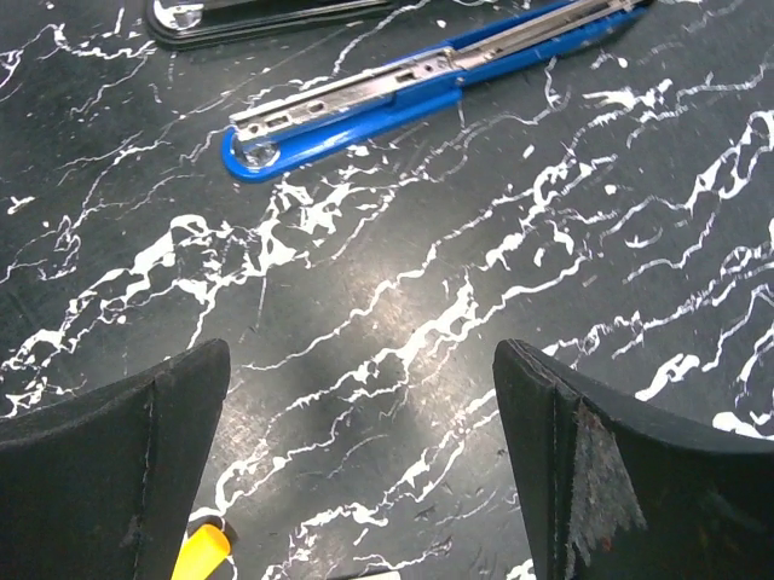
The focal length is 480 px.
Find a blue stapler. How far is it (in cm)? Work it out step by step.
Location: (281, 135)
Endpoints: (426, 50), (447, 105)
Size in the image = √((447 - 426)² + (105 - 50)²) = 59 px
Real size ≈ 3.5 cm
Depth = focal length × real size / size in the image = 480 × 3.5 / 59 = 28.5 cm
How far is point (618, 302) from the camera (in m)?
0.302
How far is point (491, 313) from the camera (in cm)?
29.3
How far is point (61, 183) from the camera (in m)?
0.279
